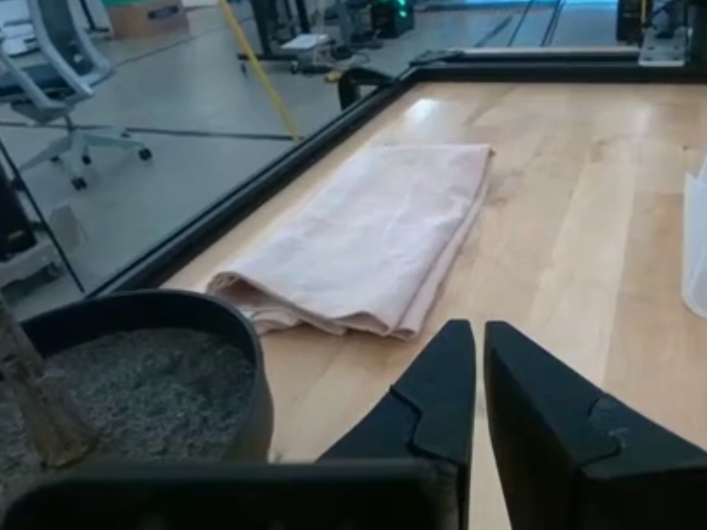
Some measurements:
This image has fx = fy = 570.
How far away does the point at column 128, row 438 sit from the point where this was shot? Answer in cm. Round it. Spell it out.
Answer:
Eighteen centimetres
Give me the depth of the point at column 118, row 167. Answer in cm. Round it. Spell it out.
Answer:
Three hundred eleven centimetres
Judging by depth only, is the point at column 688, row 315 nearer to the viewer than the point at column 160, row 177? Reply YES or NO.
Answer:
YES
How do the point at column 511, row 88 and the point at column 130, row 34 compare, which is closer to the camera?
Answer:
The point at column 511, row 88
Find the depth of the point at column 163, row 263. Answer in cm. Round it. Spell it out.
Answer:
Forty-three centimetres
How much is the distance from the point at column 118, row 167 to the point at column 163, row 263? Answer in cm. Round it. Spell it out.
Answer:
Two hundred ninety-three centimetres
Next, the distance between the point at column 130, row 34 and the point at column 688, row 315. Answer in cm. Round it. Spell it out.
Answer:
Six hundred sixty-four centimetres
